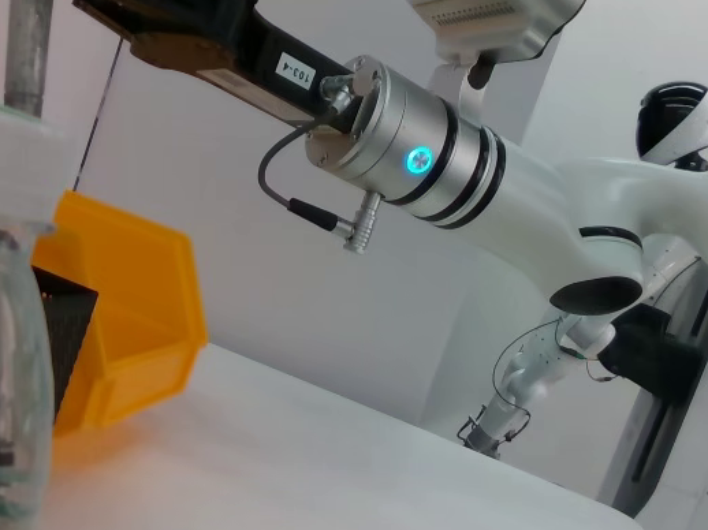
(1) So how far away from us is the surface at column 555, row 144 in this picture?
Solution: approximately 2.473 m
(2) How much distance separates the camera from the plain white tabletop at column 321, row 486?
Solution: approximately 0.531 m
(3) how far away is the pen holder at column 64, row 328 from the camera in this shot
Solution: approximately 0.334 m
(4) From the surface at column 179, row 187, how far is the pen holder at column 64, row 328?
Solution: approximately 0.492 m
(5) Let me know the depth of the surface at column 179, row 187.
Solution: approximately 0.813 m
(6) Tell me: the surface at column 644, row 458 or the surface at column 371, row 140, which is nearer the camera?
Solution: the surface at column 371, row 140
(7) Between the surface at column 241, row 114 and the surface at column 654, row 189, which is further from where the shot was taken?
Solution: the surface at column 241, row 114
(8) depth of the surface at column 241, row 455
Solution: approximately 0.535 m
